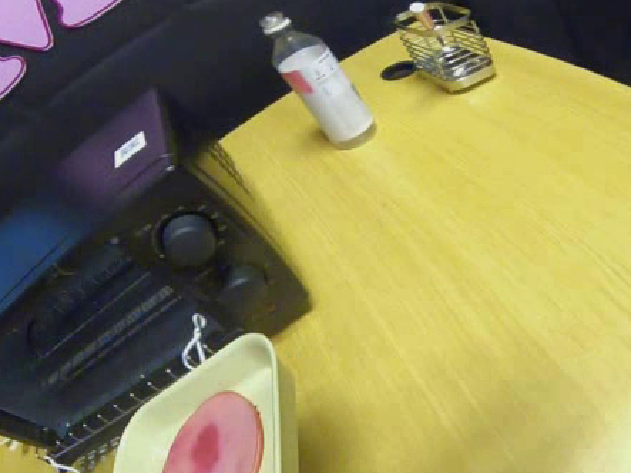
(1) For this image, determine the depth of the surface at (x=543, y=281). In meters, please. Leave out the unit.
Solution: 0.308
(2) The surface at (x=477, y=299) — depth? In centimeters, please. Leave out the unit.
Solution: 32.8
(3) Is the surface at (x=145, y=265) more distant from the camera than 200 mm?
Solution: yes
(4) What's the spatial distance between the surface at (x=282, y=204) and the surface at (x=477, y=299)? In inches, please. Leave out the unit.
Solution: 11.6
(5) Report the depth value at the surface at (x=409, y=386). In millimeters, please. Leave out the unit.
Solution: 306
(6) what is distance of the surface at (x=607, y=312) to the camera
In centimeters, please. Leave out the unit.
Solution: 26.3
